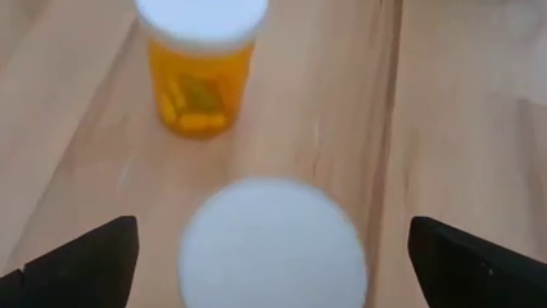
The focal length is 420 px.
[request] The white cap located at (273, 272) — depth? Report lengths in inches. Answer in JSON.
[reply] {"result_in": 3.7}
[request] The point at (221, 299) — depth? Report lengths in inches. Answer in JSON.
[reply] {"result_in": 3.5}
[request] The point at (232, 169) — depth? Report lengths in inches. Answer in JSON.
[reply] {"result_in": 7.0}
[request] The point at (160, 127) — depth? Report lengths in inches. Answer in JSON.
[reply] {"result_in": 7.2}
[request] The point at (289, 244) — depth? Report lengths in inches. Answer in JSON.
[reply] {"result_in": 3.8}
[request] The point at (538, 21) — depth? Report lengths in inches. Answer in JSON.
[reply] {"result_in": 10.2}
